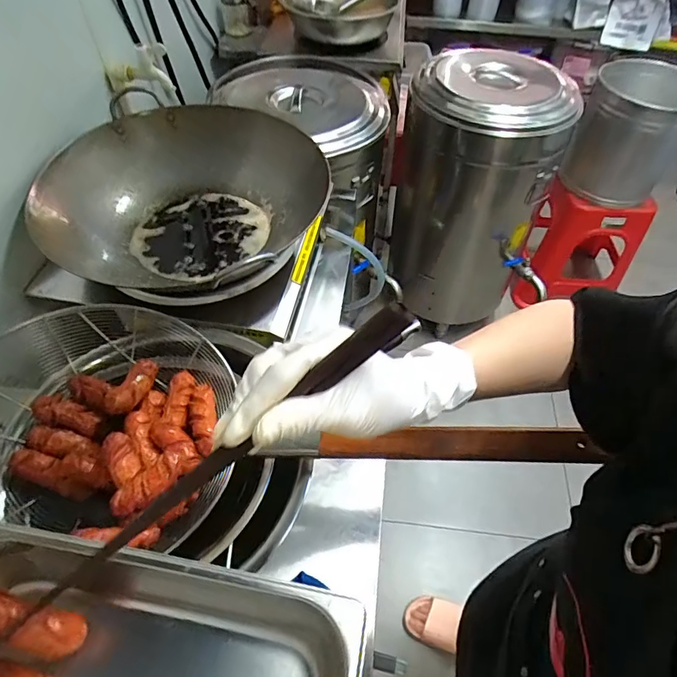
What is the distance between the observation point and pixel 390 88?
1348mm

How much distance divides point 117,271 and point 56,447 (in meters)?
0.279

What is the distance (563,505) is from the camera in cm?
125.0

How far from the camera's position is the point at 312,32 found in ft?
4.350

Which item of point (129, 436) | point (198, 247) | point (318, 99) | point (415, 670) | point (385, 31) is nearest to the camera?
point (129, 436)

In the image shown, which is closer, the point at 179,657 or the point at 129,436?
the point at 179,657

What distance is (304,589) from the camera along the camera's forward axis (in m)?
0.349

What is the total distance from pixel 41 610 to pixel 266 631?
0.545 ft

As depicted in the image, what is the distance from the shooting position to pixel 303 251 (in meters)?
0.792

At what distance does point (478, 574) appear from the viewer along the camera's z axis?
1.239m

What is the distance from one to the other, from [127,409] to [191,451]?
0.093 meters

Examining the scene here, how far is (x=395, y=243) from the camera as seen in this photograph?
1701mm

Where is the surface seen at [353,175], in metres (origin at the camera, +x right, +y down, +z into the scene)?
(0.037, -0.399, 1.118)

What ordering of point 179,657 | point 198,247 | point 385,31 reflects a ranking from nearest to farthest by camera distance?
point 179,657 < point 198,247 < point 385,31

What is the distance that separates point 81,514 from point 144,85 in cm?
78.8

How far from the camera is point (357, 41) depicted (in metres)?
1.321

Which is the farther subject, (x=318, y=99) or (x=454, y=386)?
(x=318, y=99)

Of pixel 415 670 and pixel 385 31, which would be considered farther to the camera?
pixel 385 31

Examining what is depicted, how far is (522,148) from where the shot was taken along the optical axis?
107.2 centimetres

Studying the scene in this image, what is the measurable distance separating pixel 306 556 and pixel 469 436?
0.556 m

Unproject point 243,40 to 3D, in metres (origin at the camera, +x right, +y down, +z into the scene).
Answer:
(-0.285, -0.901, 1.378)

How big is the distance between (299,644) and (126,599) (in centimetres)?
14.5

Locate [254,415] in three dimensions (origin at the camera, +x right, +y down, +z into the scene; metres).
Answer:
(-0.045, 0.041, 0.253)
